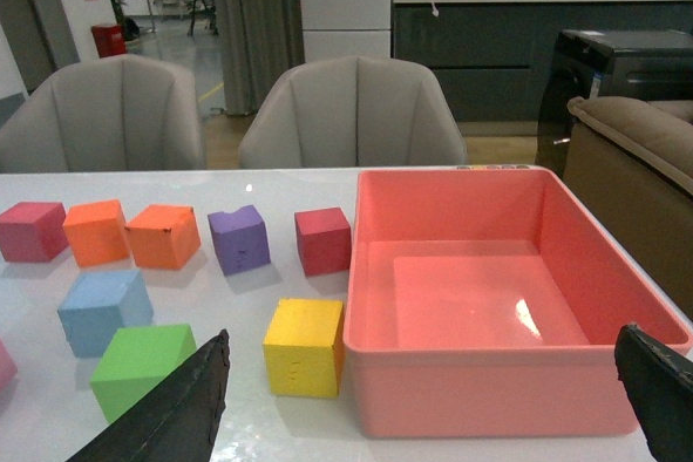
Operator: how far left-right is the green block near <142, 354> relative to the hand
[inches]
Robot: 7 in left.
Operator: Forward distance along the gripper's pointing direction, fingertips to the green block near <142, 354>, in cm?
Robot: 20 cm.
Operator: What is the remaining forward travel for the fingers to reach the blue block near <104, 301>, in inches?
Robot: 11 in.
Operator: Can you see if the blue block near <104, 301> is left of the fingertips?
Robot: Yep.
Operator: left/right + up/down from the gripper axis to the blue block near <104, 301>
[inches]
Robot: 10 in left, 8 in down.
